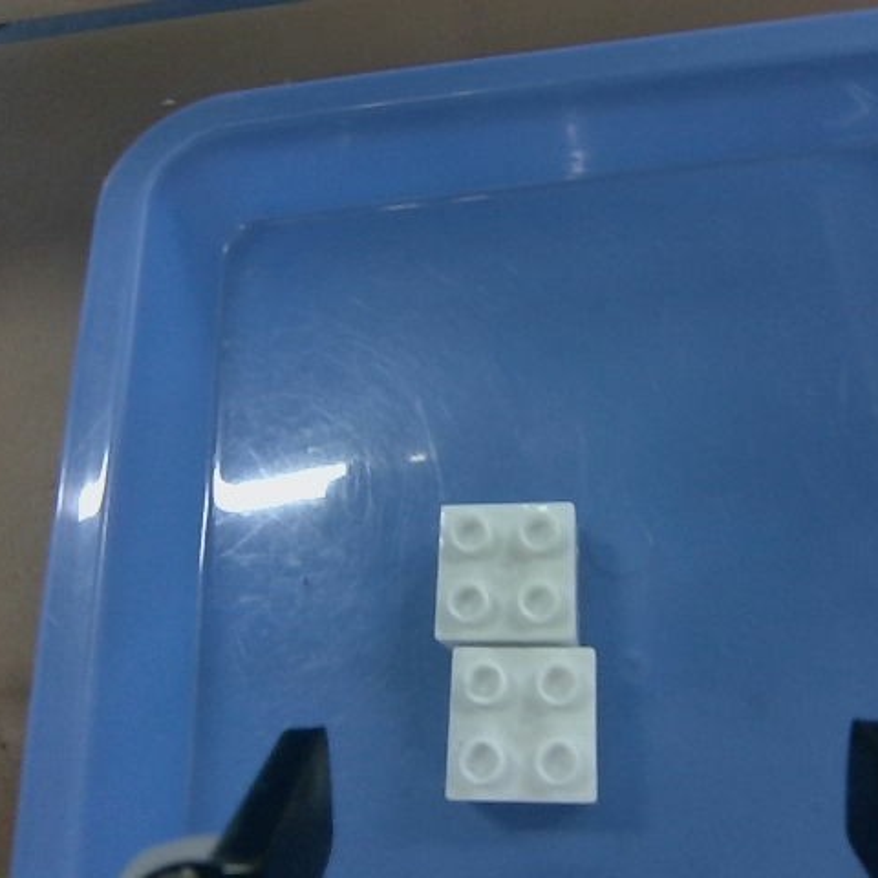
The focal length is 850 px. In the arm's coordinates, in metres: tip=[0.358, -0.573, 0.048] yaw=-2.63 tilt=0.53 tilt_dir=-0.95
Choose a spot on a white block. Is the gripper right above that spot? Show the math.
White block: pixel (520, 699)
Going straight down, the gripper lands at: (585, 753)
Offset right in the image ≈ -0.013 m
Offset up in the image ≈ 0.011 m
Image right, in the arm's axes = (cos(yaw), sin(yaw)) = (cos(-2.63), sin(-2.63)) = (-0.872, -0.490)
Image up, in the arm's axes = (-sin(yaw), cos(yaw)) = (0.490, -0.872)
Move = offset right * image right + offset up * image up = -0.013 * (-0.872, -0.490) + 0.011 * (0.490, -0.872) = (0.017, -0.003) m
Goal = tip + move = (0.358, -0.573) + (0.017, -0.003) = (0.375, -0.576) m
Length of the move = sqrt(0.017^2 + (-0.003)^2) = 0.017 m
Lined up (within 0.02 m)? 0.017 < 0.02, so yes
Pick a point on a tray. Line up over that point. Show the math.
Tray: pixel (747, 291)
Going straight down, the gripper lands at: (585, 753)
Offset right in the image ≈ 0.051 m
Offset up in the image ≈ 0.120 m
Image right, in the arm's axes = (cos(yaw), sin(yaw)) = (cos(-2.63), sin(-2.63)) = (-0.872, -0.490)
Image up, in the arm's axes = (-sin(yaw), cos(yaw)) = (0.490, -0.872)
Move = offset right * image right + offset up * image up = 0.051 * (-0.872, -0.490) + 0.120 * (0.490, -0.872) = (0.014, -0.130) m
Goal = tip + move = (0.358, -0.573) + (0.014, -0.130) = (0.372, -0.703) m
Length of the move = sqrt(0.014^2 + (-0.130)^2) = 0.131 m
Lined up before the move (within 0.02 m)? 0.131 >= 0.02, so no
